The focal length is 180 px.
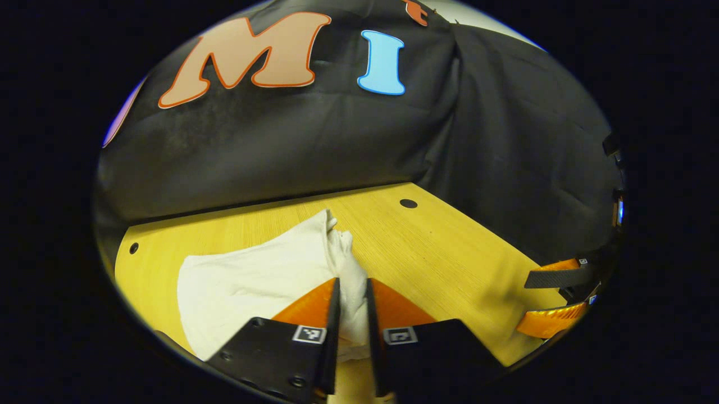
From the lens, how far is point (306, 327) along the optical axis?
0.062m

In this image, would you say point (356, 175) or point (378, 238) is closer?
point (378, 238)

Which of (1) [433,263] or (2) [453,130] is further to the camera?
(2) [453,130]

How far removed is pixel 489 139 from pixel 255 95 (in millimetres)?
870

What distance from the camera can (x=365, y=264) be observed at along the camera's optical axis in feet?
0.946

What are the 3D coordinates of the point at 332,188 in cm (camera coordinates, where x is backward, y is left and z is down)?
(-47.4, 7.2, -5.0)

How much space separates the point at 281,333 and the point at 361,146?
0.447 meters

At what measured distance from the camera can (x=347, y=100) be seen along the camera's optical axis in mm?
353

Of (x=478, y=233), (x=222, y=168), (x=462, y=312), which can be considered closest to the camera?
(x=462, y=312)

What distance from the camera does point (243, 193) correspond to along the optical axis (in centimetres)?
34.6

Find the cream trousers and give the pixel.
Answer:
(253, 280)

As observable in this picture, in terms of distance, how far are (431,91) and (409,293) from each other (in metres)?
0.679

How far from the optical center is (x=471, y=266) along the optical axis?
0.950 feet

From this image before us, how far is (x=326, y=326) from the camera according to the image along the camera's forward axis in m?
0.069

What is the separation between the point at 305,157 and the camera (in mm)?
382

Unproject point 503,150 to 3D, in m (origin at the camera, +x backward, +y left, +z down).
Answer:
(-0.578, -0.650, -0.278)

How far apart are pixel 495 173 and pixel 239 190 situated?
0.952 m

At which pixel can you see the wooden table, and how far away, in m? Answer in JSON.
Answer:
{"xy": [449, 252], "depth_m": 0.324}

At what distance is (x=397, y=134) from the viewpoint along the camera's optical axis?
18.95 inches
